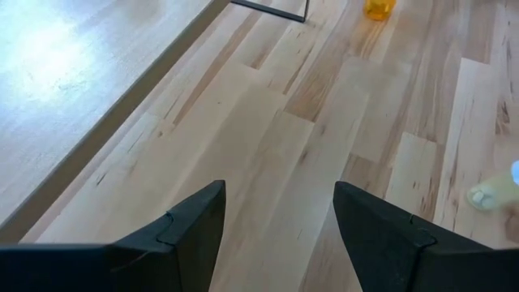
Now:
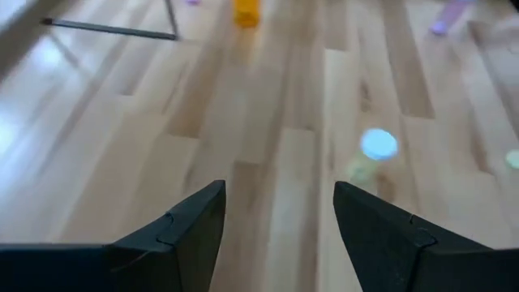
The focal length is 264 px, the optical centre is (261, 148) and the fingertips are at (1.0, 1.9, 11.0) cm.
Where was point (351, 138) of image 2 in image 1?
[479, 160]
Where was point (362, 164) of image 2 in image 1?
[492, 191]
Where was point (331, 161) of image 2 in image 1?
[452, 179]
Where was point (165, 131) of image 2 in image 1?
[285, 110]
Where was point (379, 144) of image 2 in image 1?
out of view
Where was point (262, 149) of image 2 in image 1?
[378, 148]
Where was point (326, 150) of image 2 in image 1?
[447, 165]
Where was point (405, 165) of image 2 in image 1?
out of view
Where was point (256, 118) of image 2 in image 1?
[375, 116]
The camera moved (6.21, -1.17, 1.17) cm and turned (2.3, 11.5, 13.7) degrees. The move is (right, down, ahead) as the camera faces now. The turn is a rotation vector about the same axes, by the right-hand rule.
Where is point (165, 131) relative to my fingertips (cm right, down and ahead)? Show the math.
Match in image 1: (285, 110)
Lens distortion: small
With the camera's turn undone = (285, 110) rotated by (-2.3, -11.5, -13.7) degrees = (224, 122)
Parallax in x = 224 - 165 = 59 px
Pixels from centre = 224 - 261 = -37 px
Depth = (focal length * move right - pixels from centre * move ahead) / parallax = (264 * 6.21 - (-37) * 1.17) / 59 = (1639.44 - (-43.29)) / 59 = 1682.73 / 59 = 28.5 cm
Right of the camera = (x - centre x) * depth / focal length = (165 - 261) * 28.5 / 264 = -10.4 cm
Down from the camera = (y - centre y) * depth / focal length = (131 - 148) * 28.5 / 264 = -1.8 cm
From the fingertips = (right, down, depth) - fingertips = (-10.4, -1.8, 28.5) - (1.0, 1.9, 11.0) = (-11.4, -3.7, 17.5) cm
Between the fingers? no
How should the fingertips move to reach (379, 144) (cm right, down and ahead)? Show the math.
Match in image 1: out of view, so can't triangulate
Depth ~ 21.1 cm
Right of the camera = (x - centre x) * depth / focal length = (379 - 261) * 21.1 / 264 = 9.4 cm
Down from the camera = (y - centre y) * depth / focal length = (144 - 148) * 21.1 / 264 = -0.3 cm
From the fingertips = (right, down, depth) - fingertips = (9.4, -0.3, 21.1) - (1.0, 1.9, 11.0) = (8.4, -2.2, 10.1) cm
Between the fingers? no
